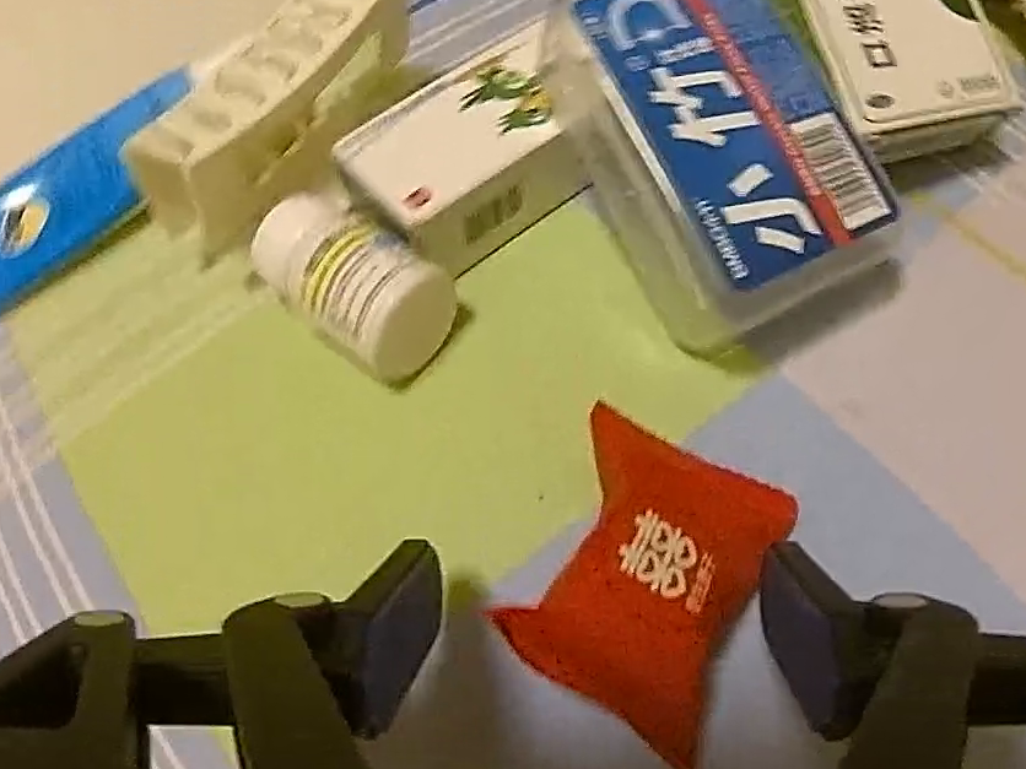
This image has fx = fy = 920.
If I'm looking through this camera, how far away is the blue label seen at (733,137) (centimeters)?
Roughly 19.3 centimetres.
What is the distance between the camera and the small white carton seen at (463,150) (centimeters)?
Roughly 21.7 centimetres.
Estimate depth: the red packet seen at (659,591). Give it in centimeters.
Roughly 15.7 centimetres.
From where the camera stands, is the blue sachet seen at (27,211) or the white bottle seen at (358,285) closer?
The white bottle.
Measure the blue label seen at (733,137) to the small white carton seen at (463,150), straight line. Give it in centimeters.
Roughly 6.7 centimetres.
